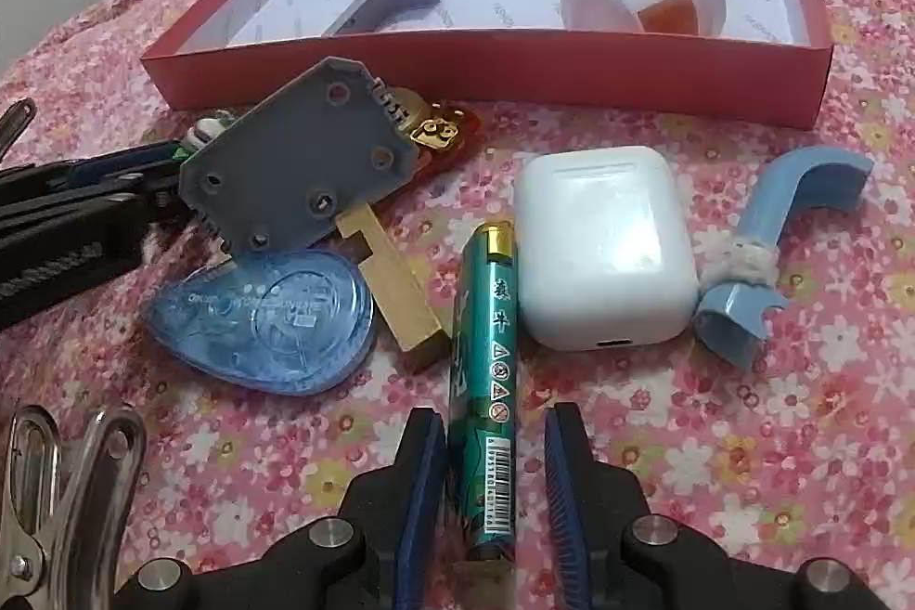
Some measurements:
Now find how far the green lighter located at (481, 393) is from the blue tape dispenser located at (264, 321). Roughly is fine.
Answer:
I get 7 cm.
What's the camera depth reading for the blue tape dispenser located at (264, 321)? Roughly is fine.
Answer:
The depth is 14 cm.
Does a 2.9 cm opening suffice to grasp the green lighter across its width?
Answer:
Yep.
